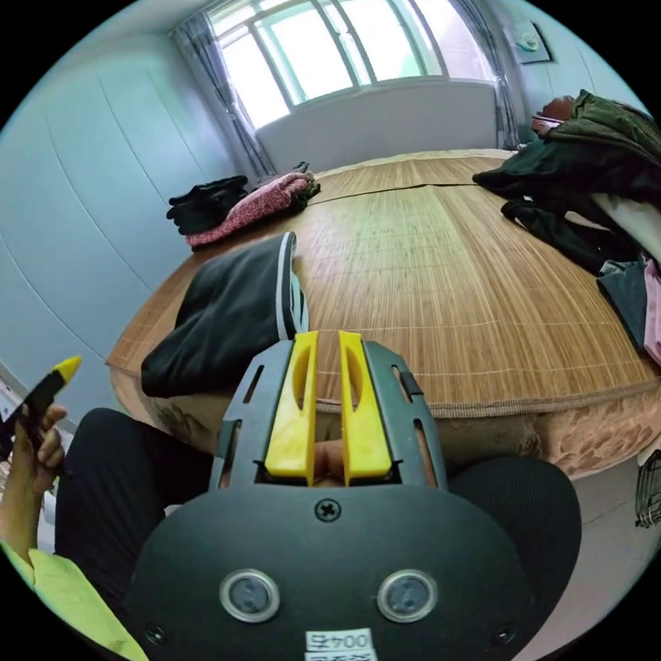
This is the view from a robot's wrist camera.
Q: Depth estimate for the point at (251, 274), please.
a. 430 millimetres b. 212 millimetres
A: a.
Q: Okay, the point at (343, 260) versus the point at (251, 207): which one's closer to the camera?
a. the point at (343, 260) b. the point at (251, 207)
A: a.
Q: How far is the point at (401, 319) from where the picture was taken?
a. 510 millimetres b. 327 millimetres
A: b.
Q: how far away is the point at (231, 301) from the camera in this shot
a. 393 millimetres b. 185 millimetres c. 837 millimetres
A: a.
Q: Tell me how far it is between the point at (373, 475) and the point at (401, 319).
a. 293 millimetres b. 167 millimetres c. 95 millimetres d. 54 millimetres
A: a.
